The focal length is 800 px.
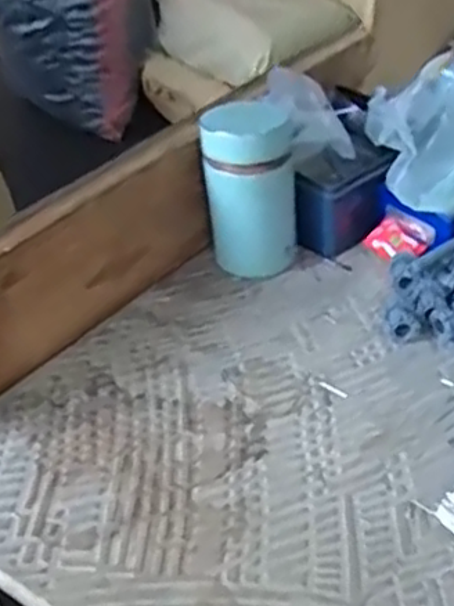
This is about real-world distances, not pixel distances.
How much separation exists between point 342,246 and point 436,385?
0.167 m

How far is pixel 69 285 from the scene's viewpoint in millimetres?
576

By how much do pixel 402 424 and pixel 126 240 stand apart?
239 mm

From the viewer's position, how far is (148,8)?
7.621ft

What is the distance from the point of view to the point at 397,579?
0.412m

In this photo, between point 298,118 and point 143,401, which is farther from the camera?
point 298,118

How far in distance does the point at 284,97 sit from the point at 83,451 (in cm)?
31.0

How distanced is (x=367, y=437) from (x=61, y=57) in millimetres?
2036

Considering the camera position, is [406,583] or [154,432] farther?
[154,432]

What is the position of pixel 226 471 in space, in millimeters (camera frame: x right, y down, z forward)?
(-1, 103, 488)

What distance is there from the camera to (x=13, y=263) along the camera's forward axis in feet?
1.743

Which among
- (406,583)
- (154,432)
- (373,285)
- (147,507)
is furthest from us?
(373,285)

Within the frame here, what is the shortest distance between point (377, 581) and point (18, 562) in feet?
0.655

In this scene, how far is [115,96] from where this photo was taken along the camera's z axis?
248.2 cm

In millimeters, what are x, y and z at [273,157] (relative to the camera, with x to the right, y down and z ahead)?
(35, -101, 599)

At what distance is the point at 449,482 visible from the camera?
0.458m

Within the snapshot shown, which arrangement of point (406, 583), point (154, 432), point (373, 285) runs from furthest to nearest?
point (373, 285) → point (154, 432) → point (406, 583)

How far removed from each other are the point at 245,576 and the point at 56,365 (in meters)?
0.221

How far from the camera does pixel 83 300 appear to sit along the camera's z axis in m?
0.590

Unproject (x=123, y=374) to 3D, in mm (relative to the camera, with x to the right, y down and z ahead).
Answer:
(-70, 51, 565)

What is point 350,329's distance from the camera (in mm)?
581

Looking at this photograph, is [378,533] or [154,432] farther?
[154,432]

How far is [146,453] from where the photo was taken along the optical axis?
50.4 centimetres
